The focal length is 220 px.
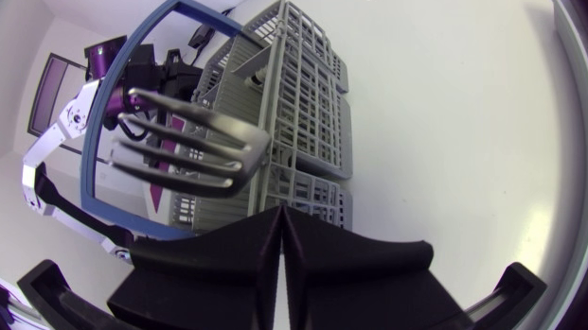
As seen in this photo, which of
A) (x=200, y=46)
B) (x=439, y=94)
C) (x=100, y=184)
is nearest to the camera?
(x=439, y=94)

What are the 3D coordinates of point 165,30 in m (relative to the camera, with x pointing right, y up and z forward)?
(-0.932, 0.971, 1.131)

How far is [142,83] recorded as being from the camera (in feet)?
0.688

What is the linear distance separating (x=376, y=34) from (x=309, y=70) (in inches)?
5.41

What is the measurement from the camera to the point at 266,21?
0.628 feet

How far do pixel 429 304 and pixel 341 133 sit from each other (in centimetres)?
17.9

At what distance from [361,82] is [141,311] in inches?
10.06

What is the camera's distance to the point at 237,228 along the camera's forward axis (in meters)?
0.069

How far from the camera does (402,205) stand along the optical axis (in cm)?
16.4

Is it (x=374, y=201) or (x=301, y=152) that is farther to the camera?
(x=374, y=201)

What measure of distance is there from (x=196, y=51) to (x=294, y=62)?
1117mm

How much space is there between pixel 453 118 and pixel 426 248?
16.3 cm

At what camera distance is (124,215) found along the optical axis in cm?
10.7

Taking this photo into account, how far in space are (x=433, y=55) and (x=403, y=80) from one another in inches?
1.84

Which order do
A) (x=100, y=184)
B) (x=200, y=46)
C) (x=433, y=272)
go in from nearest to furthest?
(x=433, y=272), (x=200, y=46), (x=100, y=184)

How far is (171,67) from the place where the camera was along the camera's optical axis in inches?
10.01

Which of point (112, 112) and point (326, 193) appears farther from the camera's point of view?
point (112, 112)

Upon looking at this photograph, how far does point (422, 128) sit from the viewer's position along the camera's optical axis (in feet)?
0.546

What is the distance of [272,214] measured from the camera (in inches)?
3.47

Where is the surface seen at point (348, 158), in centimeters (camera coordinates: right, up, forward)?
(5.3, 0.6, 20.3)

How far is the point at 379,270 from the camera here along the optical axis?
0.128ft

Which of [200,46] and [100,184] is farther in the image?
[100,184]

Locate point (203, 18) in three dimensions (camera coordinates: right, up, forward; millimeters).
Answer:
(-94, 153, 172)
